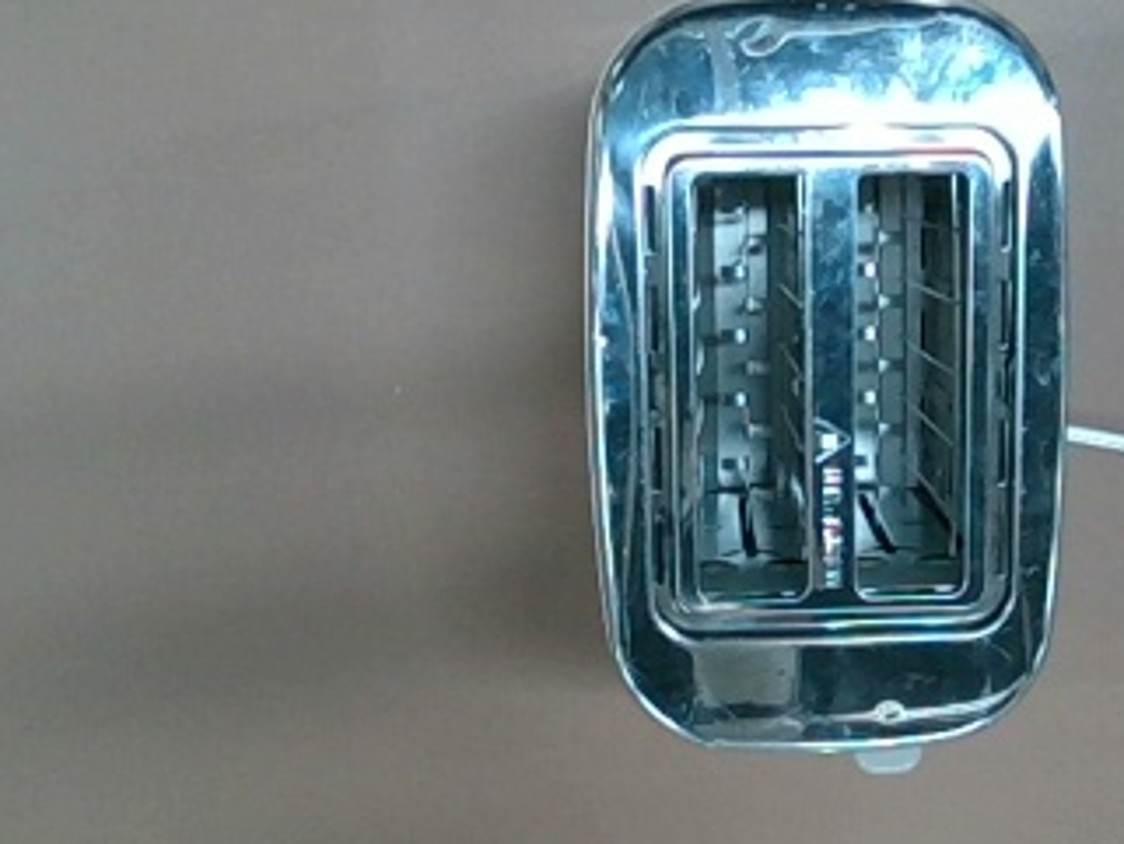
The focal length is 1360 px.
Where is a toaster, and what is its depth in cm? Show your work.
Position in the image: (824, 400)
Opposite edges: (590, 381), (1062, 381)
Size in the image = 1062 - 590 = 472 px
Real size ≈ 15.3 cm
Distance = focal length × real size / size in the image = 1360 × 15.3 / 472 = 44.1 cm
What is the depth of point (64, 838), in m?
0.636
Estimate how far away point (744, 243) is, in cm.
48.7
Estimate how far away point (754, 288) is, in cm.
47.3
